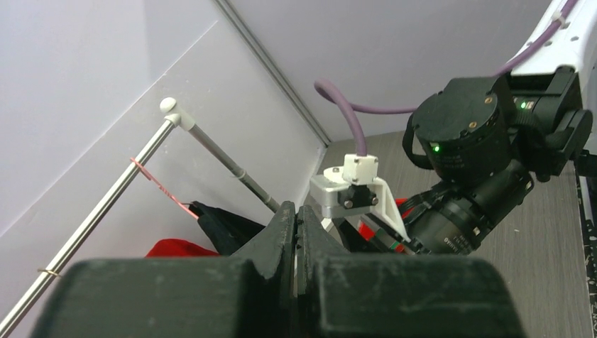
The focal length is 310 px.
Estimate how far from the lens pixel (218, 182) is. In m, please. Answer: 0.844 metres
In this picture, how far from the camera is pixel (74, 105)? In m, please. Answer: 0.628 metres
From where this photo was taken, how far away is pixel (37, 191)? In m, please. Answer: 0.574 metres
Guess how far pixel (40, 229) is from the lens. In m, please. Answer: 0.571 metres
